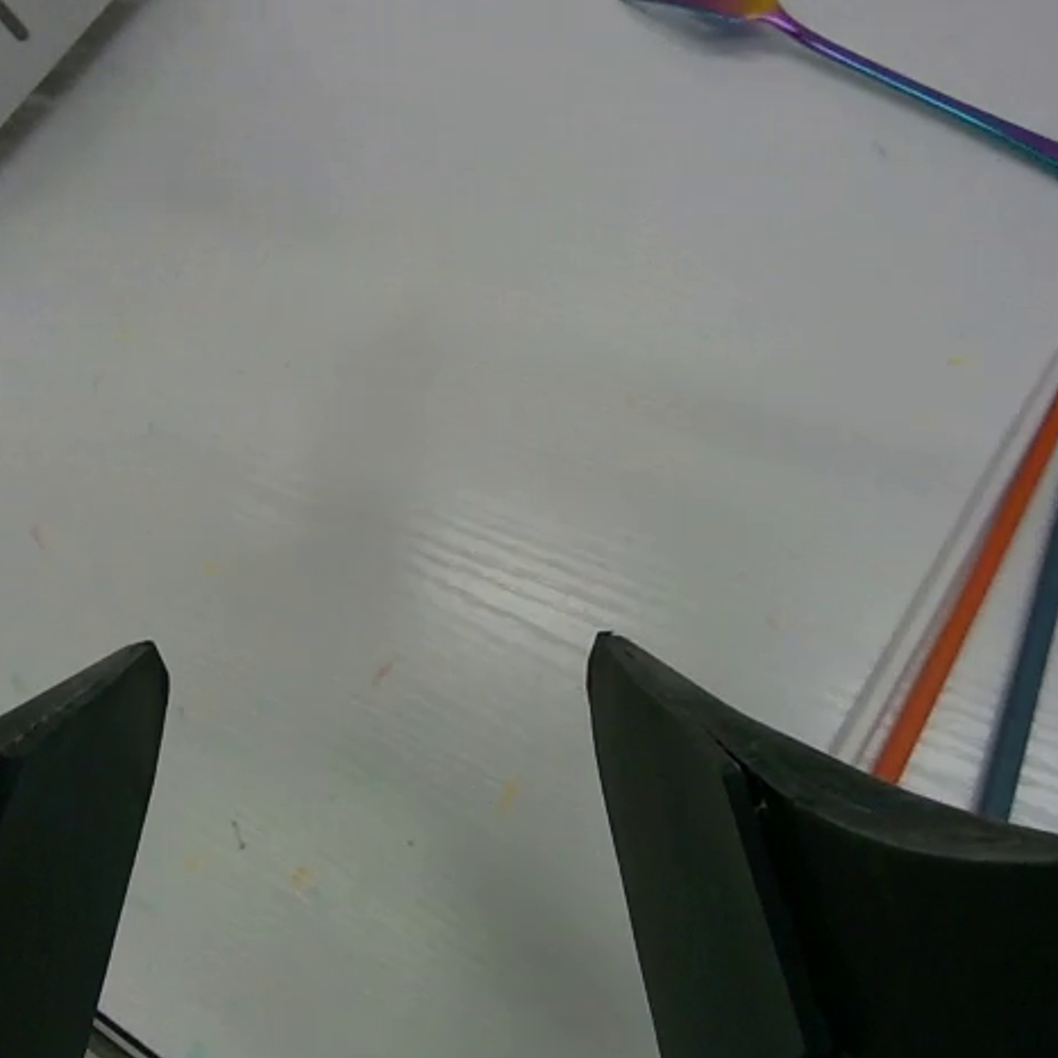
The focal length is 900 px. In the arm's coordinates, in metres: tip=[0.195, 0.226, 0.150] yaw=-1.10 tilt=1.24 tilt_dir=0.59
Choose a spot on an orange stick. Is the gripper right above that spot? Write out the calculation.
Orange stick: pixel (950, 643)
Where the gripper would land: (530, 750)
Gap right in the picture ≈ 0.114 m
Gap up in the picture ≈ 0.022 m
Picture right, in the arm's axes = (cos(yaw), sin(yaw)) = (cos(-1.10), sin(-1.10)) = (0.454, -0.891)
Picture up, in the arm's axes = (-sin(yaw), cos(yaw)) = (0.891, 0.454)
Move = gap right * picture right + gap up * picture up = 0.114 * (0.454, -0.891) + 0.022 * (0.891, 0.454) = (0.071, -0.092) m
Target = tip + move = (0.195, 0.226) + (0.071, -0.092) = (0.266, 0.134) m
Length of the move = sqrt(0.071^2 + (-0.092)^2) = 0.116 m
Lined up (within 0.02 m)? 0.116 >= 0.02, so no
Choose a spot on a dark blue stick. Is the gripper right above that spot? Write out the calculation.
Dark blue stick: pixel (1020, 704)
Where the gripper would land: (530, 750)
Gap right in the picture ≈ 0.127 m
Gap up in the picture ≈ 0.005 m
Picture right, in the arm's axes = (cos(yaw), sin(yaw)) = (cos(-1.10), sin(-1.10)) = (0.454, -0.891)
Picture up, in the arm's axes = (-sin(yaw), cos(yaw)) = (0.891, 0.454)
Move = gap right * picture right + gap up * picture up = 0.127 * (0.454, -0.891) + 0.005 * (0.891, 0.454) = (0.062, -0.111) m
Target = tip + move = (0.195, 0.226) + (0.062, -0.111) = (0.257, 0.115) m
Length of the move = sqrt(0.062^2 + (-0.111)^2) = 0.127 m
Lined up (within 0.02 m)? 0.127 >= 0.02, so no
